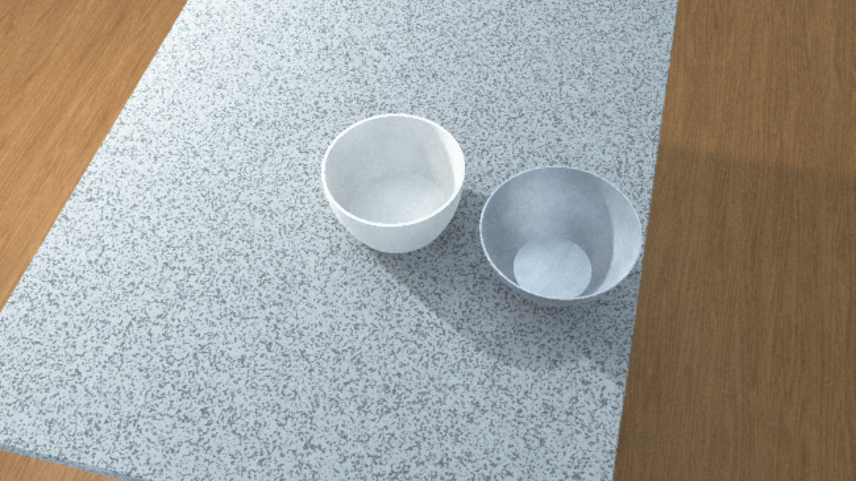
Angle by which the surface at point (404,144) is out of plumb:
14°
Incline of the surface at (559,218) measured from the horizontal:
58°
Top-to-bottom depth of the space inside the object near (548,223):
8 centimeters
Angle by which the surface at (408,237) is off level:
80°
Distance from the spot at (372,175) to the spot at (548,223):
24 centimeters
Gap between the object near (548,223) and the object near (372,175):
4 centimeters
